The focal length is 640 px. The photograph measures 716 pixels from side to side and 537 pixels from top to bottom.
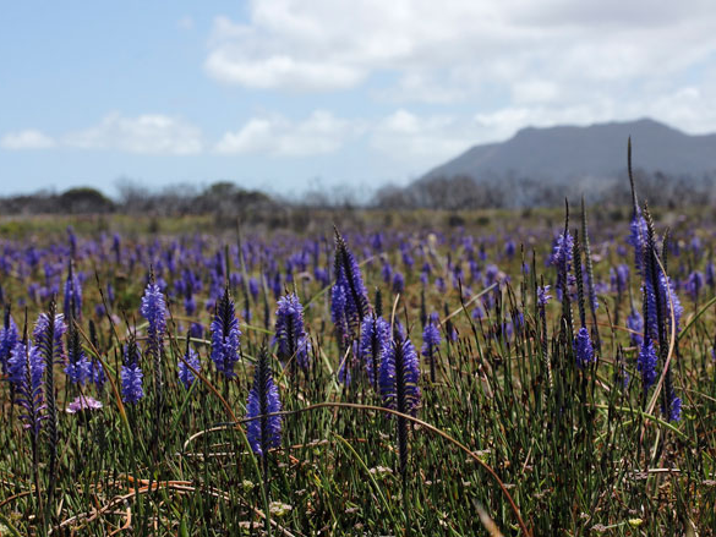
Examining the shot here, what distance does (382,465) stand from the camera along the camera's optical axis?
8.50ft

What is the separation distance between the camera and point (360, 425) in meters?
2.87

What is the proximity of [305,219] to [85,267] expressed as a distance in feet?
45.6

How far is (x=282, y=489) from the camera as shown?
265 centimetres

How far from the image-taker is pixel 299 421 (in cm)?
289

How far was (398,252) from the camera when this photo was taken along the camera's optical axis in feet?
50.1

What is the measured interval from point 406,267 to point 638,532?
9295mm

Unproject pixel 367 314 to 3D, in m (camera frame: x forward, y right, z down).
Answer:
(2.69, 0.04, 0.20)

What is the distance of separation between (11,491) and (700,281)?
24.4 ft

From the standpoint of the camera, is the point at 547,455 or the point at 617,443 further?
the point at 617,443

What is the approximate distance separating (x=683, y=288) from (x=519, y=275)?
288 cm

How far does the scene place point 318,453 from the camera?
2797 mm

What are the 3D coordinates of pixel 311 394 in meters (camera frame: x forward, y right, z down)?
(2.83, -0.21, 0.56)

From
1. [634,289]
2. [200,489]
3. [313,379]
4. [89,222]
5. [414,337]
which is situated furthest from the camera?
[89,222]

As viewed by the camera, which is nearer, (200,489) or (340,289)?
(200,489)

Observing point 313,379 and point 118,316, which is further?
point 118,316

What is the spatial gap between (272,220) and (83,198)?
37336 mm

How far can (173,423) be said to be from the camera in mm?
2806

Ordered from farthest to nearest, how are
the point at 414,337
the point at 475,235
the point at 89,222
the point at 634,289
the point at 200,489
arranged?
the point at 89,222
the point at 475,235
the point at 634,289
the point at 414,337
the point at 200,489

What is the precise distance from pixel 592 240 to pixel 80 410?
627 inches

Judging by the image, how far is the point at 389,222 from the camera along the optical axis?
28.1 metres

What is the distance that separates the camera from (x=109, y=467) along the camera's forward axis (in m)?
2.66

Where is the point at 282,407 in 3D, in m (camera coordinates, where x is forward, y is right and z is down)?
(3.14, -0.37, 0.69)
